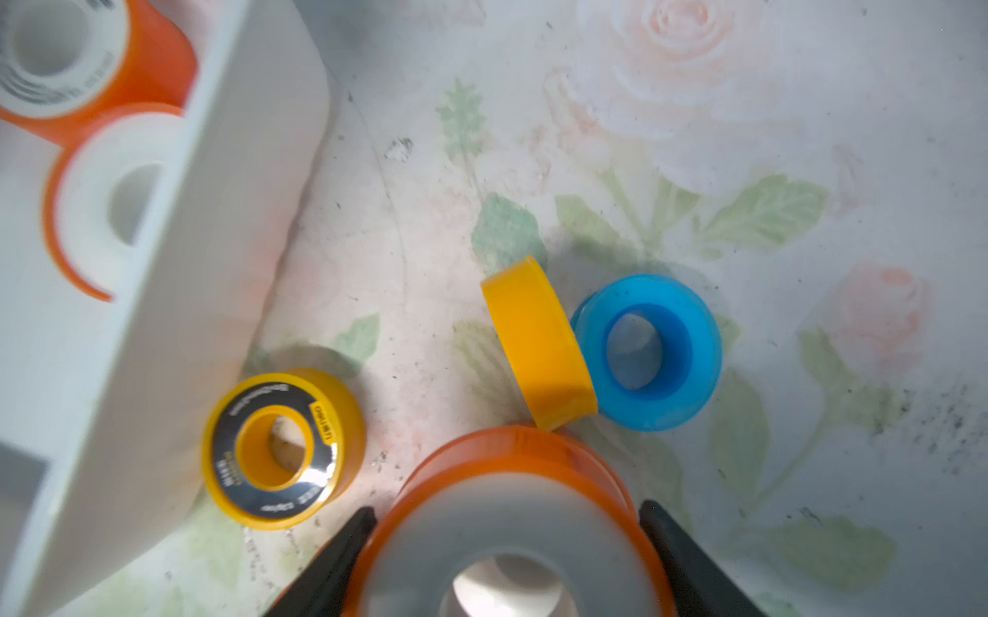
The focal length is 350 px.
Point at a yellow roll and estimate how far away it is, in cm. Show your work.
Position in the image: (537, 344)
Edge pixels: (507, 357), (572, 330)
Apparent size = sqrt((572 - 507)^2 + (357 - 330)^2) = 70 px
True size: about 2.3 cm
Distance = focal length * true size / apparent size = 350 * 2.3 / 70 = 11.5 cm
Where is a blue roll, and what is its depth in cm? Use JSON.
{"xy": [647, 352], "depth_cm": 15.1}
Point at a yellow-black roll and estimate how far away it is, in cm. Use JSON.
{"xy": [283, 448], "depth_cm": 14.9}
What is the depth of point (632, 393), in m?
0.14
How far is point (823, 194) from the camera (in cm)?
15.6
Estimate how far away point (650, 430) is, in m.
0.13
